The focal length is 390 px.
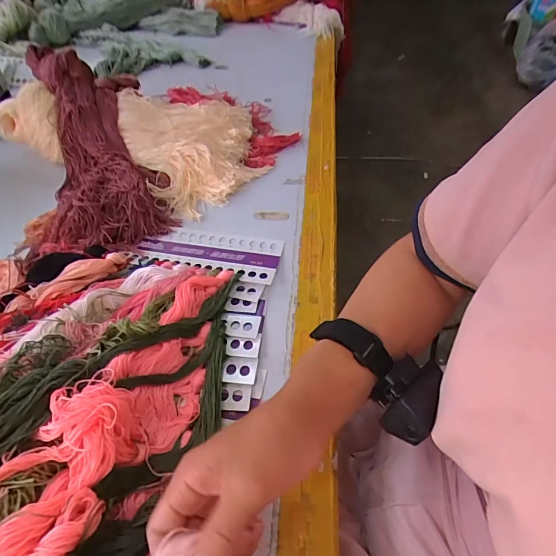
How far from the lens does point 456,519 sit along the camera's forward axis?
28.9cm

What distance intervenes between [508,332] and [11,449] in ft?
1.109

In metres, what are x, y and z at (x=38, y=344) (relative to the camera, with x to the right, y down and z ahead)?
(-0.213, 0.059, 0.347)

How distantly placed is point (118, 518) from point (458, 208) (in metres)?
0.344

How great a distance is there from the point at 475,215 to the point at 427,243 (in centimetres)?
5.3

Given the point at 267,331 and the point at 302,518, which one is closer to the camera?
the point at 302,518

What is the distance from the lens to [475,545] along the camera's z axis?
0.274 metres

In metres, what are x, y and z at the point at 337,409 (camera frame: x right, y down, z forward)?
(0.043, 0.095, 0.282)

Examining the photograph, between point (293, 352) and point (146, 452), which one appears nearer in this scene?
point (146, 452)

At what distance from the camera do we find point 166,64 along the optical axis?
97.4 centimetres

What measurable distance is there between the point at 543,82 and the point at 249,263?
2621 mm

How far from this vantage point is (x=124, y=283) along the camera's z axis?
437mm

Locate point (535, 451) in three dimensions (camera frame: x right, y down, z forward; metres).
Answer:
(0.125, 0.084, 0.189)

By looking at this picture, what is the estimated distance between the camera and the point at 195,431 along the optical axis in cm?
33.6

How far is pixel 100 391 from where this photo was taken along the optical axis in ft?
0.987

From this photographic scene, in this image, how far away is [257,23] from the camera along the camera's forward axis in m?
1.451

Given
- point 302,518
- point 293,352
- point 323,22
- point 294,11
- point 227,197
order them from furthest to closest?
1. point 294,11
2. point 323,22
3. point 227,197
4. point 293,352
5. point 302,518

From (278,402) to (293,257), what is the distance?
0.246m

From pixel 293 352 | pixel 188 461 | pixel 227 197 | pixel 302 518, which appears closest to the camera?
pixel 188 461

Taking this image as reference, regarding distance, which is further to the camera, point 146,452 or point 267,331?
point 267,331

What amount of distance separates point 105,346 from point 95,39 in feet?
3.481

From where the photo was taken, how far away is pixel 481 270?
30.3 centimetres

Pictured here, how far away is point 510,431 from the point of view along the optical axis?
0.668 ft
